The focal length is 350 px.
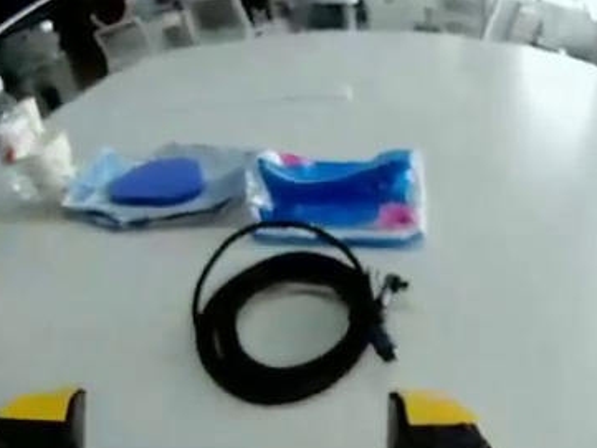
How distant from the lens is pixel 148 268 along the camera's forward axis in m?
0.255

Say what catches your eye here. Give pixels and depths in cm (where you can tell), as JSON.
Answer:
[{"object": "paper cup", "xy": [45, 164], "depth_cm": 30.0}, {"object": "blue tissue pack", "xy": [343, 194], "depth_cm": 28.0}, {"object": "coiled black cable", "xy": [290, 311]}, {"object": "clear bottle", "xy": [12, 133]}]

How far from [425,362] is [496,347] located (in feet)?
0.161

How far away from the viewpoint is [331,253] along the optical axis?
0.252 m

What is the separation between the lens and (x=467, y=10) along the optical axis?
239.7 cm

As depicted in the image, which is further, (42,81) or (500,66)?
(42,81)

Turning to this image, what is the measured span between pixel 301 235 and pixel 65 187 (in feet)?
0.908

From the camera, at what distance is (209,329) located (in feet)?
0.655

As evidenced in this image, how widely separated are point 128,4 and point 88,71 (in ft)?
2.600

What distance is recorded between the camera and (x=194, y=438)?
153 mm

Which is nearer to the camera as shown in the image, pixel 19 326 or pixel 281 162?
pixel 19 326

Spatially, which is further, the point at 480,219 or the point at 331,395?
the point at 480,219

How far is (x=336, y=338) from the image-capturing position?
198 mm

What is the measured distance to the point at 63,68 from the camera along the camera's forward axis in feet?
10.329

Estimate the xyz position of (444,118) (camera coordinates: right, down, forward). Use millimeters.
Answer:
(194, -136, 415)

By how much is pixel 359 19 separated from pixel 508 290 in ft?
10.010

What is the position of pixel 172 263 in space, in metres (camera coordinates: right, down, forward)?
(-0.096, 0.031, 0.256)

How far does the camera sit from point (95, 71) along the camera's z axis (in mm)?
2673
